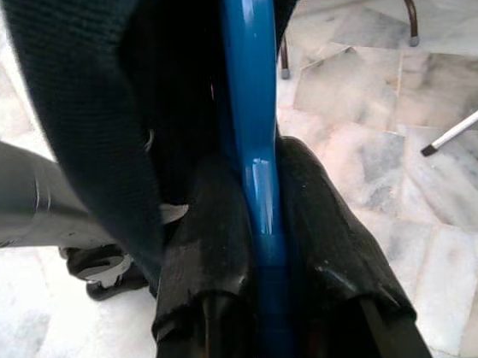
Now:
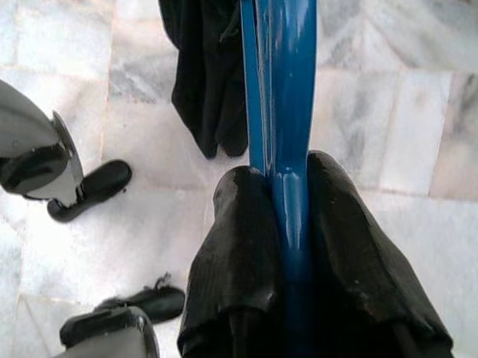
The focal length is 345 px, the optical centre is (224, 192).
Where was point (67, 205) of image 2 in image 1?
[104, 286]
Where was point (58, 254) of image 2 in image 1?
[82, 330]
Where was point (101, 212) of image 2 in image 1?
[131, 298]
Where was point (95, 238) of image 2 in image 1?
[119, 323]
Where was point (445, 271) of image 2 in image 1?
out of view
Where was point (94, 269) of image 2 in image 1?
[110, 354]
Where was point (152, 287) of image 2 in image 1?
out of view
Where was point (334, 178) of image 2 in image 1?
on the gripper
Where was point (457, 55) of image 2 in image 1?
out of view
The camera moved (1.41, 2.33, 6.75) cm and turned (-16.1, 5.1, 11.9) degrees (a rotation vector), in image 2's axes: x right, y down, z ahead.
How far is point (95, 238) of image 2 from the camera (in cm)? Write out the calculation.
Match in image 1: (119, 323)
Lens distortion: small
With the camera's turn undone = (119, 323) rotated by (16.1, -5.1, -11.9) degrees = (112, 244)
Shift in x = 112 - 95 = 17 px
Pixels from centre = 112 - 224 = -112 px
Depth = (focal length * move right - pixels from centre * move ahead) / shift = (345 * 1.41 - (-112) * 6.75) / 17 = (486.45 - (-756)) / 17 = 1242.45 / 17 = 73.1 cm
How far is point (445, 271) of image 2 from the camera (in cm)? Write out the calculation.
Match in image 1: out of view, so can't triangulate
Depth ~ 72.8 cm
